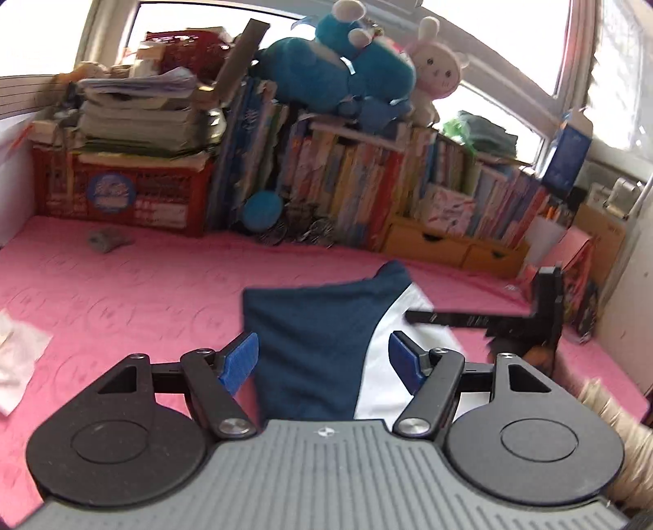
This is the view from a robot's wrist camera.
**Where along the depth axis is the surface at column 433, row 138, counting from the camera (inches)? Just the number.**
24.4

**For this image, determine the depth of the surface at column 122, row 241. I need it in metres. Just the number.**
0.407

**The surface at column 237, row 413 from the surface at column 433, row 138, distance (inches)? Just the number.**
27.3

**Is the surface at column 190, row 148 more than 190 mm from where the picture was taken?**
yes

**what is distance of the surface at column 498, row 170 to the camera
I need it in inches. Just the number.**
25.8

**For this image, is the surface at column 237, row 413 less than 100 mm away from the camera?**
yes

